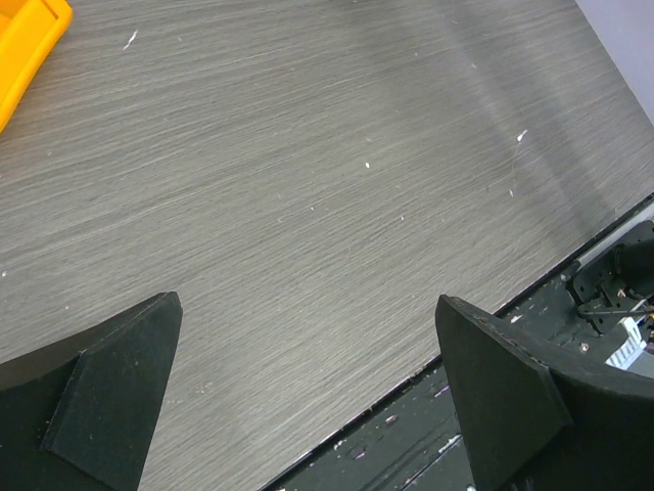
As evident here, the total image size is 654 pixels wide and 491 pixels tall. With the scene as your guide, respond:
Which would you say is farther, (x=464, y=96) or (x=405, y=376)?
(x=464, y=96)

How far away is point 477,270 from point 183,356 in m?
0.300

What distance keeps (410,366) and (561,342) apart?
0.632 ft

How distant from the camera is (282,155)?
1.321 ft

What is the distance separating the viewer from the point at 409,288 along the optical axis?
418mm

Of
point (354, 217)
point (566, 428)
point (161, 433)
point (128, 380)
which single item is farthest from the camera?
point (354, 217)

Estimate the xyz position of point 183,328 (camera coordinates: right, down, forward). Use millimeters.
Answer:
(-107, 62, 326)

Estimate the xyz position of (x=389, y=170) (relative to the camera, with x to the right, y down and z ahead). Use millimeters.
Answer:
(63, -76, 448)

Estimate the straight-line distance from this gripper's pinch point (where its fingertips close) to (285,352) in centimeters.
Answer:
21.5

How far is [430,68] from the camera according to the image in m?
0.516

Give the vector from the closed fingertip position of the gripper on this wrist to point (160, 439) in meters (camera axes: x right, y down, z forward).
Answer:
(-0.107, 0.115, 0.150)

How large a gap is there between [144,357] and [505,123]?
53.3 centimetres

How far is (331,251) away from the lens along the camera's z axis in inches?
15.55

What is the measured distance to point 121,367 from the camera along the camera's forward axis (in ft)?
0.335

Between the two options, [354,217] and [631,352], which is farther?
[631,352]

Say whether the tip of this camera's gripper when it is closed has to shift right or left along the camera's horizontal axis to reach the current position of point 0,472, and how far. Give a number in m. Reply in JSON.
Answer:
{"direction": "left", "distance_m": 0.041}

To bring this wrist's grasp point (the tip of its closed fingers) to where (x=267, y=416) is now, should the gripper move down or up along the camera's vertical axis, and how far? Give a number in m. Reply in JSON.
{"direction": "down", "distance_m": 0.111}

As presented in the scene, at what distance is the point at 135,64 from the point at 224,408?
292 mm

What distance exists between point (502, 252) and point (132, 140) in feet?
1.247

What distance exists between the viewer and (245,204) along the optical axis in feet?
1.228

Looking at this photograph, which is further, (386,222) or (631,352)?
(631,352)

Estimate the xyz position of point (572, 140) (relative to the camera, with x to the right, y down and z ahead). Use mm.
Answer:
(324, -138, 588)

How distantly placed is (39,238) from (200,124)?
15.6 cm

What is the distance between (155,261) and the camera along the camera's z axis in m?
0.331

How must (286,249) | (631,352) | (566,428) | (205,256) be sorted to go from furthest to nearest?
1. (631,352)
2. (286,249)
3. (205,256)
4. (566,428)

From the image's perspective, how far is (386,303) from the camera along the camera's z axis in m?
0.403

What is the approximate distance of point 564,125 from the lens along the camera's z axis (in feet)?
1.940
